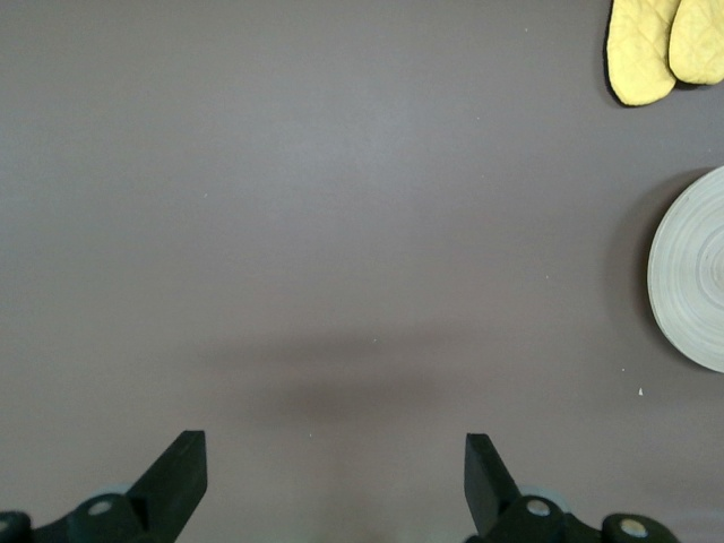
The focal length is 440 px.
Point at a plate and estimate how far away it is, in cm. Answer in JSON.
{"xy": [687, 248], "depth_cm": 58.4}
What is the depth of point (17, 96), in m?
0.546
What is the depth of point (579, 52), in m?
0.567
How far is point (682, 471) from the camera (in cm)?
65.0
